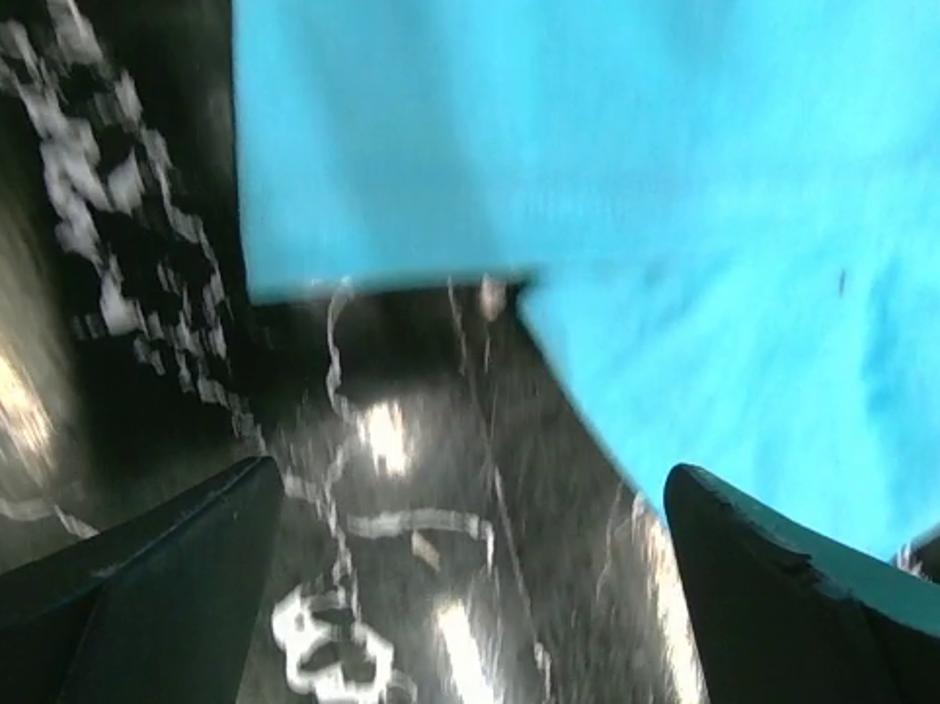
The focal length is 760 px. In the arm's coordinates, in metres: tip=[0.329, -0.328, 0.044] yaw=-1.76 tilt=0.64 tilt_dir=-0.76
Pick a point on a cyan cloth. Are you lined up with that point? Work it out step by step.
Cyan cloth: pixel (784, 151)
Going straight down, the gripper lands at: (425, 430)
Error right in the image ≈ 0.089 m
Error up in the image ≈ 0.062 m
Image right, in the arm's axes = (cos(yaw), sin(yaw)) = (cos(-1.76), sin(-1.76)) = (-0.188, -0.982)
Image up, in the arm's axes = (-sin(yaw), cos(yaw)) = (0.982, -0.188)
Move = error right × image right + error up × image up = 0.089 × (-0.188, -0.982) + 0.062 × (0.982, -0.188) = (0.044, -0.099) m
Goal = tip + move = (0.329, -0.328) + (0.044, -0.099) = (0.373, -0.427) m
Length of the move = √(0.044² + (-0.099)²) = 0.108 m
Lined up (within 0.02 m)? 0.108 ≥ 0.02, so no
